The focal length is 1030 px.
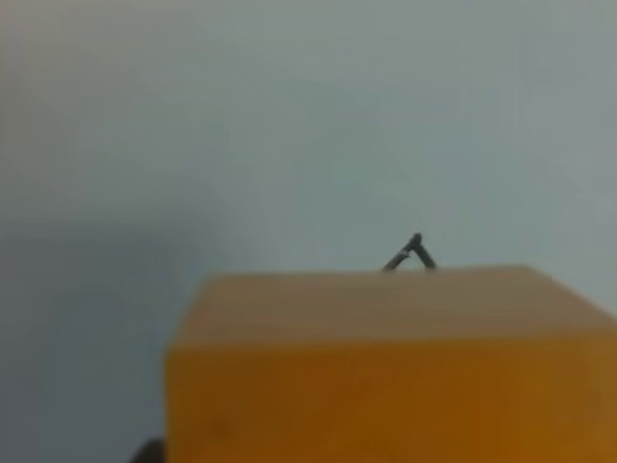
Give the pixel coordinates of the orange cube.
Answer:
[402, 462]

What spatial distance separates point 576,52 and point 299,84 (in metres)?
0.085

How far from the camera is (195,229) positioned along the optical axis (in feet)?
0.740

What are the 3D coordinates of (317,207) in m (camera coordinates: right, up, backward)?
(0.002, 0.006, -0.241)

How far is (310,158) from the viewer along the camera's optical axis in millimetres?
237

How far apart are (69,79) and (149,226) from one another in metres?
0.036

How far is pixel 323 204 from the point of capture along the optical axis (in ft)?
0.793

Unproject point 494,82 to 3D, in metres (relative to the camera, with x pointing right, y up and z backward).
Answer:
(0.047, 0.038, -0.261)

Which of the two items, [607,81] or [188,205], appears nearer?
[188,205]

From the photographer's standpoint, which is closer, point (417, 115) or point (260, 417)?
point (260, 417)

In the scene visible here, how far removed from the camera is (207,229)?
0.227 m

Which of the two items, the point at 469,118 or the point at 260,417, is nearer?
the point at 260,417

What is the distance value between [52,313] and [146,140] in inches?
1.60

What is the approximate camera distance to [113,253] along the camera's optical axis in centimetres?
21.8

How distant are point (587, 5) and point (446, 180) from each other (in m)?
0.060

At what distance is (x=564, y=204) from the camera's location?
11.18 inches

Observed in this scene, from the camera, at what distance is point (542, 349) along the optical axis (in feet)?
0.325

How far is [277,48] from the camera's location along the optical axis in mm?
227
